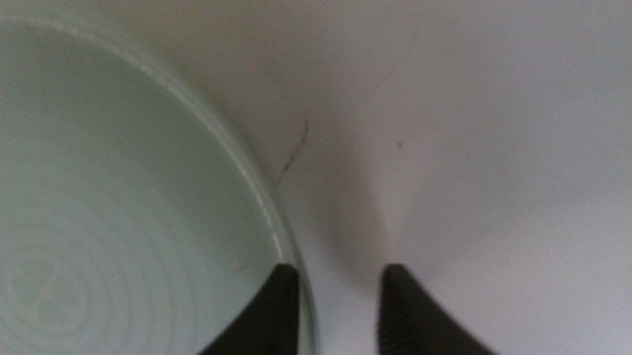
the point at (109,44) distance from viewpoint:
0.114 m
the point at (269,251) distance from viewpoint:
0.120 m
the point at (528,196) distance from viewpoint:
0.109 m
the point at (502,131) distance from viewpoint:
0.107 m
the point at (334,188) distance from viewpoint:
0.119 m
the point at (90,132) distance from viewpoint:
0.121 m
